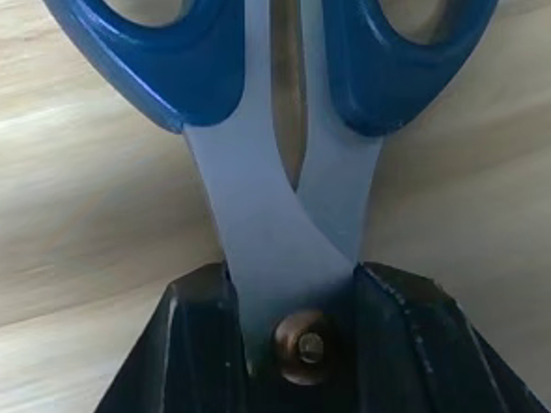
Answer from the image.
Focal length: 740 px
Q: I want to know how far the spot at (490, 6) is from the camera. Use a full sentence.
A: The spot at (490, 6) is at a depth of 11.1 centimeters.
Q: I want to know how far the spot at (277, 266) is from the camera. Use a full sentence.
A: The spot at (277, 266) is at a depth of 9.7 centimeters.
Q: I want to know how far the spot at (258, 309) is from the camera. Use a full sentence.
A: The spot at (258, 309) is at a depth of 9.6 centimeters.
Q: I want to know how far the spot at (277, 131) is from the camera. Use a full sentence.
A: The spot at (277, 131) is at a depth of 10.3 centimeters.
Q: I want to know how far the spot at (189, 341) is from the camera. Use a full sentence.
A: The spot at (189, 341) is at a depth of 7.8 centimeters.
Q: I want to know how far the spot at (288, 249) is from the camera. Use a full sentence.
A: The spot at (288, 249) is at a depth of 9.7 centimeters.
